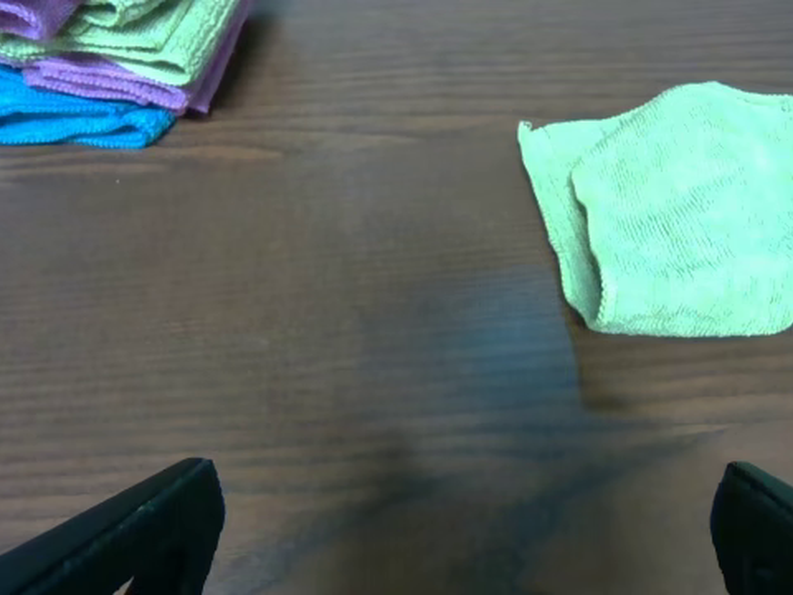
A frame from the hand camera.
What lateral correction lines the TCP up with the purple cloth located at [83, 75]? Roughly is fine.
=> 18 cm left.
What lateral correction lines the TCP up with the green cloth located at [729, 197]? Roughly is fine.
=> 12 cm right.
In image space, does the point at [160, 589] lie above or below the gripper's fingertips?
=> Below.
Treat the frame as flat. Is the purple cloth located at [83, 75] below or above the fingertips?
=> Above.
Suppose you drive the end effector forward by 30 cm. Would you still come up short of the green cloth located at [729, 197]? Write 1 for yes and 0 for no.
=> 0
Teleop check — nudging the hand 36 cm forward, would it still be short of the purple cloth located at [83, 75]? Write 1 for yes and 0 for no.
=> 0
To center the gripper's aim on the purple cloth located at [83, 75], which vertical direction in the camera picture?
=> Up.
